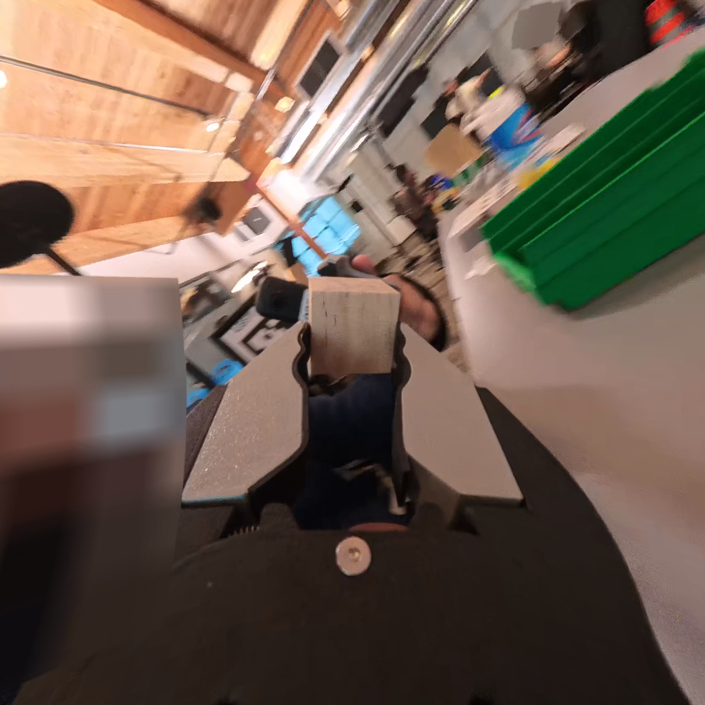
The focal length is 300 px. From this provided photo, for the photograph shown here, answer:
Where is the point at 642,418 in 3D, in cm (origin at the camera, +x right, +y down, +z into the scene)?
(20.5, 4.7, 20.8)

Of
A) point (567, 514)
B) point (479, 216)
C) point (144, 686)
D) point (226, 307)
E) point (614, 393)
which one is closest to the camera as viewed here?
point (144, 686)

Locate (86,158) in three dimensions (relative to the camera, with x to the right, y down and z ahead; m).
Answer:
(-2.433, -1.781, 2.709)

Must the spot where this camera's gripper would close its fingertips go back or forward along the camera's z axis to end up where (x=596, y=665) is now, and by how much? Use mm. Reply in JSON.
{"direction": "back", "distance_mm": 114}

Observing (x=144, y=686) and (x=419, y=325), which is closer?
(x=144, y=686)

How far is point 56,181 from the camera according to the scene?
2.437 metres

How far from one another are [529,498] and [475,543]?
20 millimetres

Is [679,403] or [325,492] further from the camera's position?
[325,492]

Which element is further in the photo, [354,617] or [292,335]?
[292,335]

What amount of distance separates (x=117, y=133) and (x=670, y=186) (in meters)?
4.325

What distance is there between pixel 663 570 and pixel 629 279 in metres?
0.279

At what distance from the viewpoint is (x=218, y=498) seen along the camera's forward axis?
0.062 meters

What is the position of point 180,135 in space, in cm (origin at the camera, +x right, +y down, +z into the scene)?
(-211.8, -266.9, 364.2)

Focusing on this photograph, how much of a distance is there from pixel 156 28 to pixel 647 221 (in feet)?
11.515

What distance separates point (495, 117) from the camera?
2.057 ft

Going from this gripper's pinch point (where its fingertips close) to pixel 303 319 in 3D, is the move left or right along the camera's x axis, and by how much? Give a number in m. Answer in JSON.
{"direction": "left", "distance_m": 0.054}

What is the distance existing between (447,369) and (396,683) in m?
0.078

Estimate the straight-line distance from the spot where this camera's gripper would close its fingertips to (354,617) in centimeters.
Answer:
12.2

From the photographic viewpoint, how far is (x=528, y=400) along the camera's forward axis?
294 mm

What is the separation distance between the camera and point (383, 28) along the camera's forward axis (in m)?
4.380

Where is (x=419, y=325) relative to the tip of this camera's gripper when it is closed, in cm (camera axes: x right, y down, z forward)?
(6.2, -1.0, 11.9)

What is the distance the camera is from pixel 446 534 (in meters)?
0.053

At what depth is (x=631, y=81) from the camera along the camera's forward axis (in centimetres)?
84.0

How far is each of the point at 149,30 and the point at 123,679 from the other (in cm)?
345.7

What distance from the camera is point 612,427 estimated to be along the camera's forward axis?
0.718 feet

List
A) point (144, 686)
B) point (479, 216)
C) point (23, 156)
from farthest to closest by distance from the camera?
point (23, 156)
point (479, 216)
point (144, 686)

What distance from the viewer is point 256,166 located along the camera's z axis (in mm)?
4800
